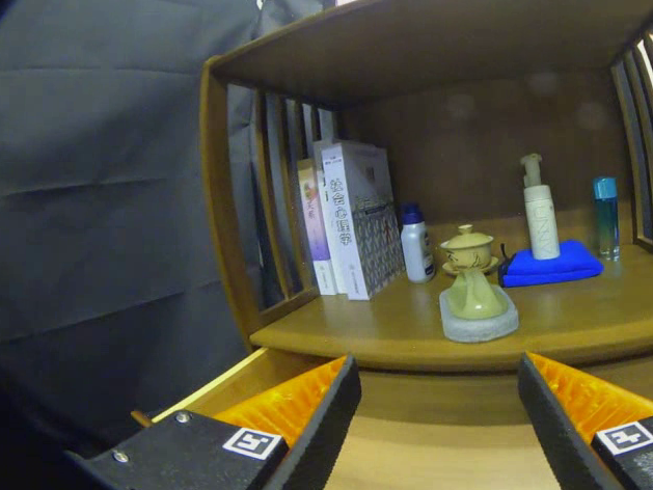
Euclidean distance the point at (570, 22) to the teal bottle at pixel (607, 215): 32.0 cm
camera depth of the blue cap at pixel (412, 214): 49.4 cm
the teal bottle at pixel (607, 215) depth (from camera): 35.9 cm
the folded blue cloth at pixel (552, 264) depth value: 37.4 cm
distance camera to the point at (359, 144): 49.6 cm
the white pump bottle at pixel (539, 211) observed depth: 42.2 cm
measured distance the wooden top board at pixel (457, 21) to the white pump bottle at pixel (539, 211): 32.9 cm
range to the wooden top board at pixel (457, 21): 28.4 cm
